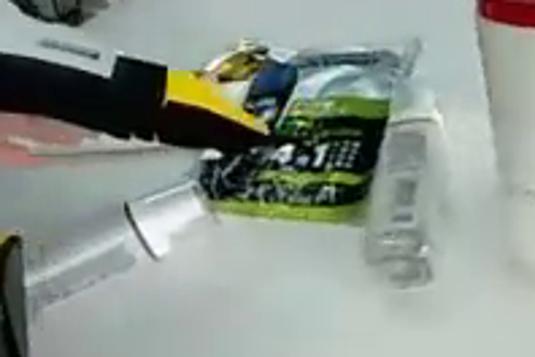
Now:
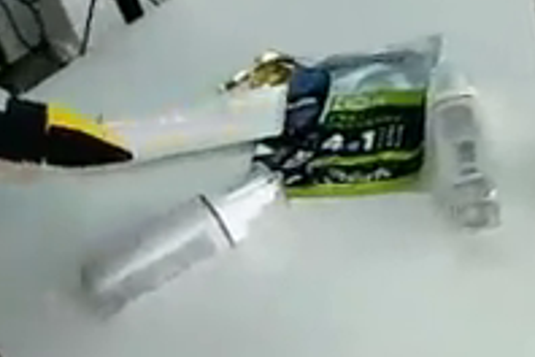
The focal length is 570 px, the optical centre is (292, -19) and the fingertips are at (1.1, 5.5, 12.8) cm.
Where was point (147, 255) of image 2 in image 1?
[67, 260]
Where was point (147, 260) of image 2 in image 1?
[65, 266]
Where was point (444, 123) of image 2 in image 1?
[393, 150]
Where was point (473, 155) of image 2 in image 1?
[412, 196]
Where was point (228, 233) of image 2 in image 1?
[148, 247]
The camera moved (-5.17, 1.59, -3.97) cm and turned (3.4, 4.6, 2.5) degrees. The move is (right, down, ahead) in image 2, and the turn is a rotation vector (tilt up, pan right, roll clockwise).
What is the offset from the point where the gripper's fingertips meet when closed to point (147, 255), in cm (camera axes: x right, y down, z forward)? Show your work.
Same point in image 1: (67, 260)
Lens distortion: too large to triangulate
Depth by eye: about 26.5 cm
Right of the camera: about -7.6 cm
Down from the camera: about 14.3 cm
Offset = (right, down, depth) - fingertips = (-7.6, 14.3, 26.5) - (1.1, 5.5, 12.8) = (-8.7, 8.8, 13.7) cm
Between the fingers? no
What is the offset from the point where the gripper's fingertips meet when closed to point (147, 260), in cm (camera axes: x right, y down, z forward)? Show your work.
Same point in image 1: (65, 266)
Lens distortion: too large to triangulate
Depth by eye: about 26.3 cm
Right of the camera: about -7.5 cm
Down from the camera: about 14.5 cm
Offset = (right, down, depth) - fingertips = (-7.5, 14.5, 26.3) - (1.1, 5.5, 12.8) = (-8.6, 9.0, 13.5) cm
Between the fingers? no
